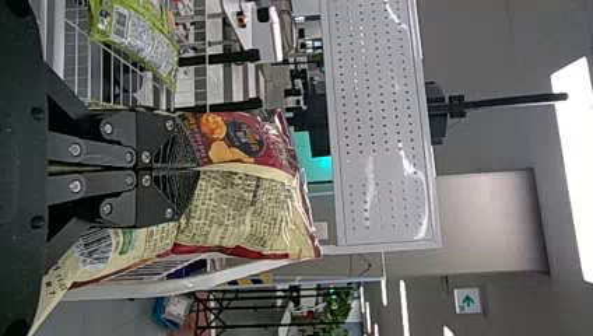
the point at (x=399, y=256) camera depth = 6.9 feet
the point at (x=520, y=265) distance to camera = 6.7 feet
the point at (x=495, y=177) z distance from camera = 7.0 feet
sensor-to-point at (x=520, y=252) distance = 6.8 feet
